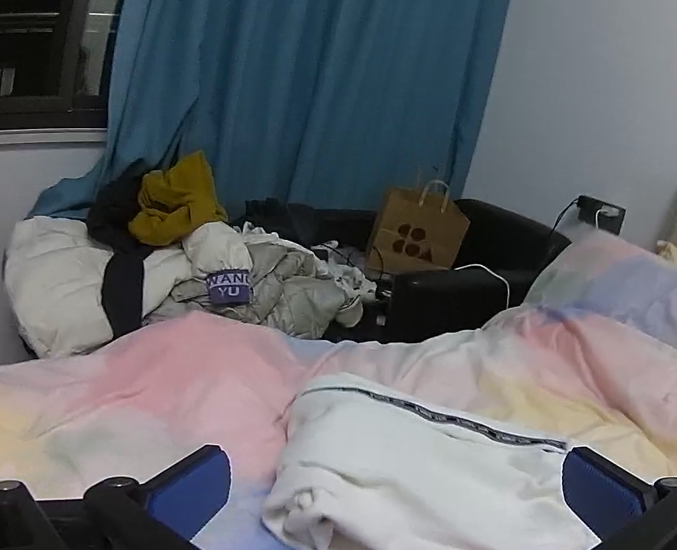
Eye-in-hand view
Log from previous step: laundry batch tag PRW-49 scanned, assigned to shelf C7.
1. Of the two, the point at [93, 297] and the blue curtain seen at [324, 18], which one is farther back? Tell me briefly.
the blue curtain seen at [324, 18]
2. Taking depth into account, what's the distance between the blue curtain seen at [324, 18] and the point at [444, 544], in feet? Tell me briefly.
About 5.9 feet.
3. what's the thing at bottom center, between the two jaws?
It's a folded piece of white fabric with a dark patterned strip along it.
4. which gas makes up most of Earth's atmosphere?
Nitrogen
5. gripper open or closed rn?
Open
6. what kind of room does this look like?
A bedroom
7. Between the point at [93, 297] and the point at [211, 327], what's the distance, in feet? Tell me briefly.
About 1.8 feet, straight-line.
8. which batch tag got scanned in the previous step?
The scanned batch tag was PRW-49.
